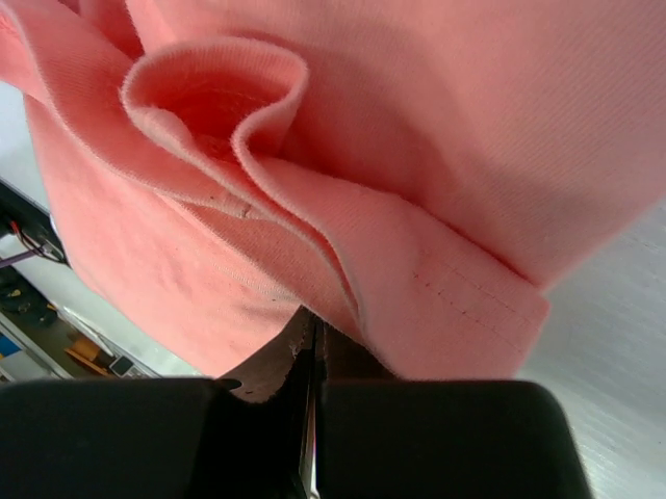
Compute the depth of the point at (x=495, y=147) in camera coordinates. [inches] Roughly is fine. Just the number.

3

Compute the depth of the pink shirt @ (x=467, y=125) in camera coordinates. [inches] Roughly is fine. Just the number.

3

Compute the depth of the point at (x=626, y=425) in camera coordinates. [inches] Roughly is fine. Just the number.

5

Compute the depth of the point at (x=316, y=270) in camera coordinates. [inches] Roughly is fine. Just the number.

4

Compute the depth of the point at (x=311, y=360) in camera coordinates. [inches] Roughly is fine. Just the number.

4

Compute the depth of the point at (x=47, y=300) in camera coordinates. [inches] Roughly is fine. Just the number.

32

